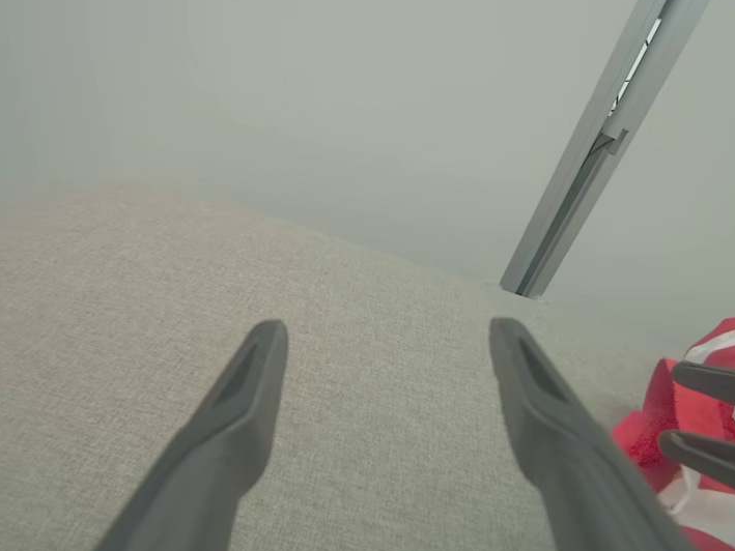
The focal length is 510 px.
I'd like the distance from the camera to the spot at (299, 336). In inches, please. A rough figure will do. 12 in from the camera.
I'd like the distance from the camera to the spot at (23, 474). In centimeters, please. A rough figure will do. The camera is 20 cm from the spot at (23, 474).
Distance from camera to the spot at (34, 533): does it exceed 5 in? yes
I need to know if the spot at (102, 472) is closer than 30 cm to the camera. yes
